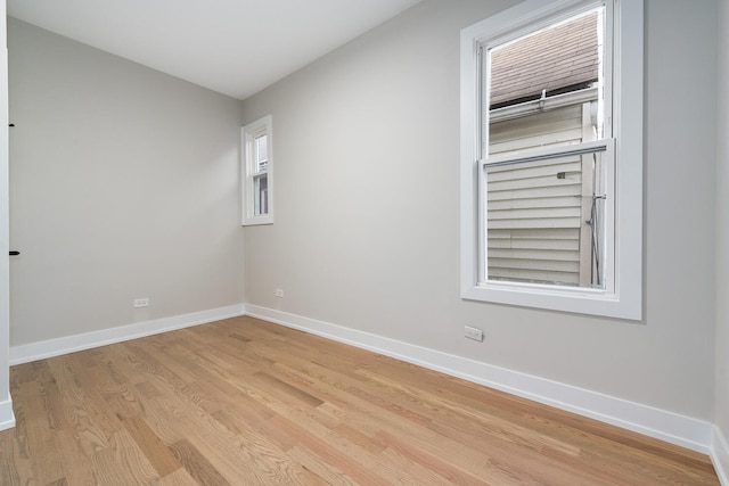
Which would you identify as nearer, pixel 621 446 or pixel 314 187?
pixel 621 446

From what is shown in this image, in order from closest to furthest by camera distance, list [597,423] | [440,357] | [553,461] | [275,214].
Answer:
[553,461] → [597,423] → [440,357] → [275,214]

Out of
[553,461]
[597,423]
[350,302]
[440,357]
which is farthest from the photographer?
[350,302]

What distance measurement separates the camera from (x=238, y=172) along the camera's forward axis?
3971 millimetres

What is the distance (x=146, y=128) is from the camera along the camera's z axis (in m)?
3.17

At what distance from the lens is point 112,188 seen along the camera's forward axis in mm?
2947

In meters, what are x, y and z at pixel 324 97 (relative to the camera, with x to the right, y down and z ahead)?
(-0.40, -1.44, 3.00)

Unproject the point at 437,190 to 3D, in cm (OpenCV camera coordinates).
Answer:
(54, -38, 223)

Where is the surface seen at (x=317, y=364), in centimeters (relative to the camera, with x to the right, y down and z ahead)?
(-37, 95, 236)

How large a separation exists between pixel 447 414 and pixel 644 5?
2.32m

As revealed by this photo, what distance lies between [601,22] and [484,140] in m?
0.83

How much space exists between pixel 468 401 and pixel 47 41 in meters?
4.34

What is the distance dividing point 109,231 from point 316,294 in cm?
207

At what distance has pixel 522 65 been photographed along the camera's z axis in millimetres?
2006

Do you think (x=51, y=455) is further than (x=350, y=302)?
No

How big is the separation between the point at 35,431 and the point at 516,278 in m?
2.80

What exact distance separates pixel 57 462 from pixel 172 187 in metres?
2.69

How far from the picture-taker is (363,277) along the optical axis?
271 centimetres

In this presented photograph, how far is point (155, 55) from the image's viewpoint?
2977 millimetres

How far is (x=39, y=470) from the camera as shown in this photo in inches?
50.3

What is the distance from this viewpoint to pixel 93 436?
150 centimetres

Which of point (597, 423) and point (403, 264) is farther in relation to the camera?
point (403, 264)

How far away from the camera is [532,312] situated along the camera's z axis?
72.7 inches
